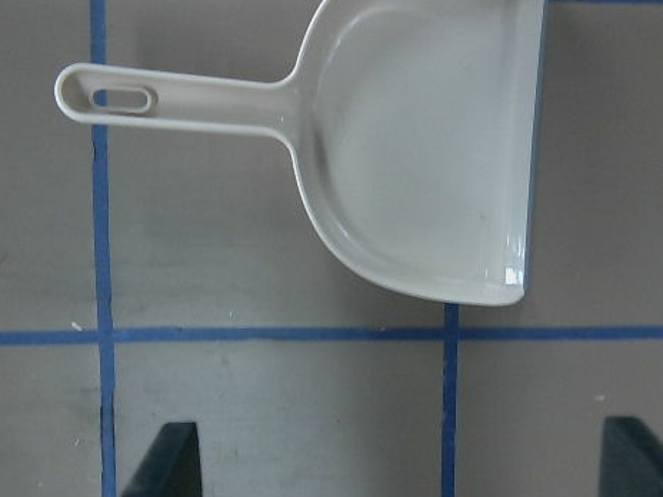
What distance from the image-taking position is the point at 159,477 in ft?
0.38

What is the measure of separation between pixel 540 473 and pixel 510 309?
0.12m

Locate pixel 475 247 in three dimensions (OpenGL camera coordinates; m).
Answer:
(0.099, 0.000, -0.457)

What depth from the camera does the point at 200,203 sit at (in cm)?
45.6

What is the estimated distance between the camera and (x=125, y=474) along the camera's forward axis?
1.541 ft

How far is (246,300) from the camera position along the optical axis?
461 mm

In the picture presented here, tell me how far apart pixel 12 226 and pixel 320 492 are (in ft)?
0.92

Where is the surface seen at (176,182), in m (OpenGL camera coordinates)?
(-0.104, 0.045, -0.454)

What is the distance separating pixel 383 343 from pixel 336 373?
0.04 m

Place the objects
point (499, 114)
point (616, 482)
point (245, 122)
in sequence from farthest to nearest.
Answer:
1. point (499, 114)
2. point (245, 122)
3. point (616, 482)

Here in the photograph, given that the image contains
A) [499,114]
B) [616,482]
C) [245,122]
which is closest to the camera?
[616,482]

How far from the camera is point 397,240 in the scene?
45.6 cm

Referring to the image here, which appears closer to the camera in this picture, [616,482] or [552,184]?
[616,482]

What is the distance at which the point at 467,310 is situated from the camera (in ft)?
1.52

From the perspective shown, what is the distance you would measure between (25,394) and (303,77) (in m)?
0.29

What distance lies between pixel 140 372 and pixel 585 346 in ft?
1.02

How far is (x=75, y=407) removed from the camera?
1.526 ft

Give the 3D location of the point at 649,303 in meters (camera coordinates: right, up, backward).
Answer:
(0.224, -0.039, -0.463)

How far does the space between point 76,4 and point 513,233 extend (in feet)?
1.08

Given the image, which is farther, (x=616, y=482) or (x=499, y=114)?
(x=499, y=114)

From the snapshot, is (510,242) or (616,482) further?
(510,242)

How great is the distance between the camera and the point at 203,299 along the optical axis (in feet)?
1.51

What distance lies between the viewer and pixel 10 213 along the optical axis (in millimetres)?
455
